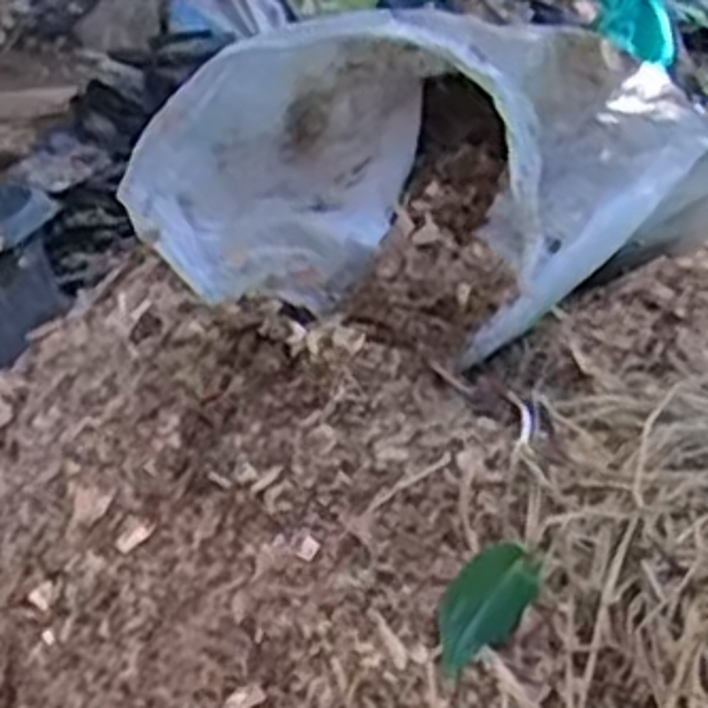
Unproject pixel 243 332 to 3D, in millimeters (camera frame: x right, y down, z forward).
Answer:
(-87, -17, 974)

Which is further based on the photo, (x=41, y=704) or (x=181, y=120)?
(x=181, y=120)

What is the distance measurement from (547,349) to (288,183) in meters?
0.32

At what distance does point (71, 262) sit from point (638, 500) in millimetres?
1031

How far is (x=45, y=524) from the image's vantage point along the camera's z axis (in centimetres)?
108.8

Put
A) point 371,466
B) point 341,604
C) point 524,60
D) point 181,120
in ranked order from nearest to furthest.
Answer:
point 341,604 → point 371,466 → point 181,120 → point 524,60

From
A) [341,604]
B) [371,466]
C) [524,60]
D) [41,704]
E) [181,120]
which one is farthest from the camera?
[524,60]

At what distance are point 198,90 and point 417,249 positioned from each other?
0.23 meters

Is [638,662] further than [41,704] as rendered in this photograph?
No

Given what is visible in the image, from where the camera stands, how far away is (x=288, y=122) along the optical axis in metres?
1.15

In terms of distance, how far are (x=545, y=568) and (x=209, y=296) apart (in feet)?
1.36

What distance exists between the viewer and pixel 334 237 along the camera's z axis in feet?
3.62

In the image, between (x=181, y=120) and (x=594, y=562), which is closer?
(x=594, y=562)

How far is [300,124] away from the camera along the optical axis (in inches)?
46.86

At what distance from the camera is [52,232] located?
5.523 ft

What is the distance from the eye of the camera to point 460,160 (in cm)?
132.7

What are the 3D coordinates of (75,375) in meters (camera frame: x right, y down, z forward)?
(-0.268, 0.020, 1.201)

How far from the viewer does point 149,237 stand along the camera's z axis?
108.7 cm

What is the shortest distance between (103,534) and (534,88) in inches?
25.03

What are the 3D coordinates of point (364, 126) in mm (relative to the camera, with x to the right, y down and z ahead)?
(12, -248, 1346)

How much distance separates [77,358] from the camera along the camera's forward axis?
1226mm

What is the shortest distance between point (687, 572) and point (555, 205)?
54.4 centimetres

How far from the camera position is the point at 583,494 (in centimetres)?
80.0
